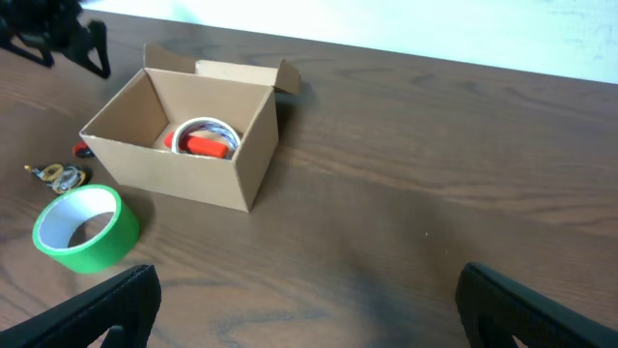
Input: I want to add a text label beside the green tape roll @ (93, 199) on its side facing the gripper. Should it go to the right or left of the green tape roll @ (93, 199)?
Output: right
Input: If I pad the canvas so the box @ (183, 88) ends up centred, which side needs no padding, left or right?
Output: right
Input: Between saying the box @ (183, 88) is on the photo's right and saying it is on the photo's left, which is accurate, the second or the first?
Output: the second
